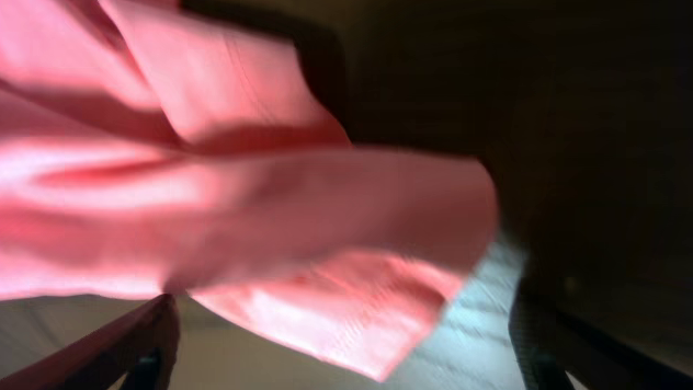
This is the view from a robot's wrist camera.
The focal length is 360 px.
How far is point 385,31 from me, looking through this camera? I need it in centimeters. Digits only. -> 9.0
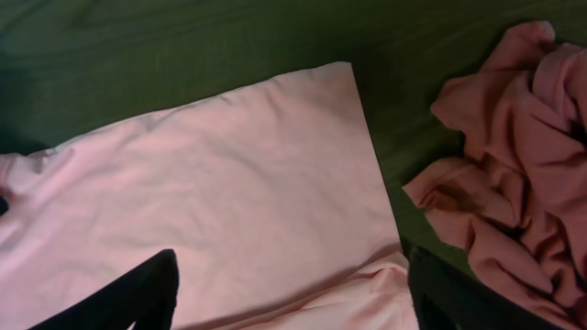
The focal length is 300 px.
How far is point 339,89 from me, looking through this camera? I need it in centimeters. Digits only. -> 26.1
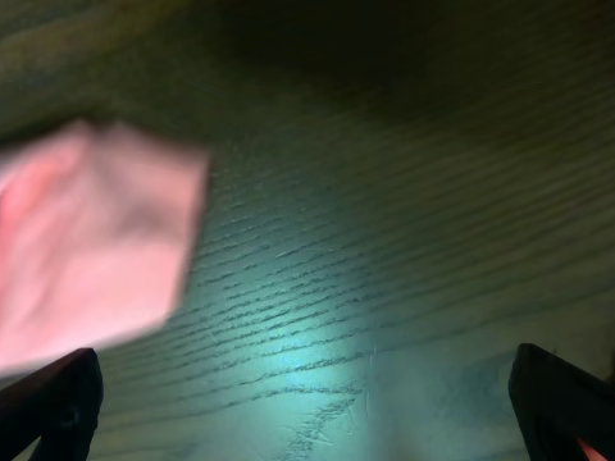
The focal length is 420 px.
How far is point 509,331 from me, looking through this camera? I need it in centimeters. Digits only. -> 18.7
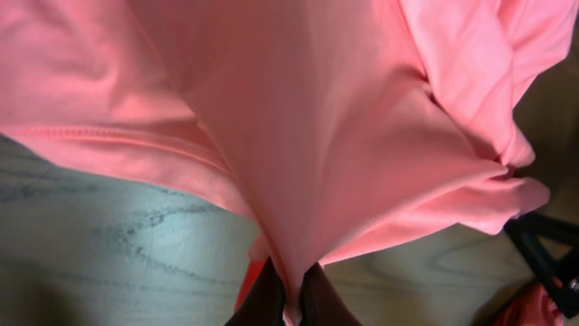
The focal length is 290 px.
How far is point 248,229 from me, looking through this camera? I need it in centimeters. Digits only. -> 21.9
